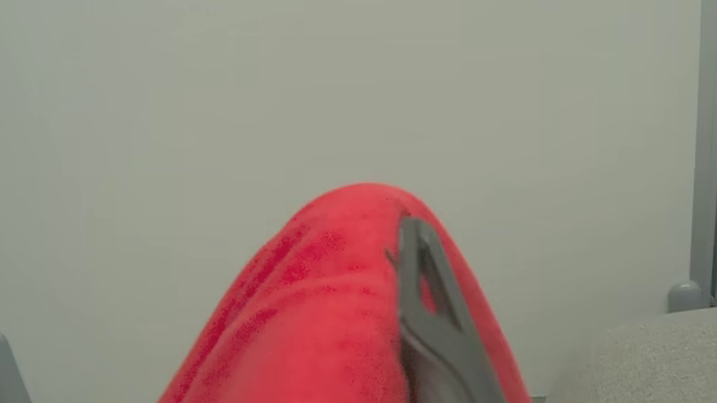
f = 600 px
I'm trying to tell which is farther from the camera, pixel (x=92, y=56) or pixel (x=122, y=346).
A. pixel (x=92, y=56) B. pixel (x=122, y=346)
B
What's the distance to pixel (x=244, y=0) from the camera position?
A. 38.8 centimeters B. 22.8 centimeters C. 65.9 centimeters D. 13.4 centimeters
C
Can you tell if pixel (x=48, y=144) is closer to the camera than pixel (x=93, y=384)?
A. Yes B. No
A
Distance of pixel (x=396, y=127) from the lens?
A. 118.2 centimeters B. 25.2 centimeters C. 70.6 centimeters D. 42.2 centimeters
C
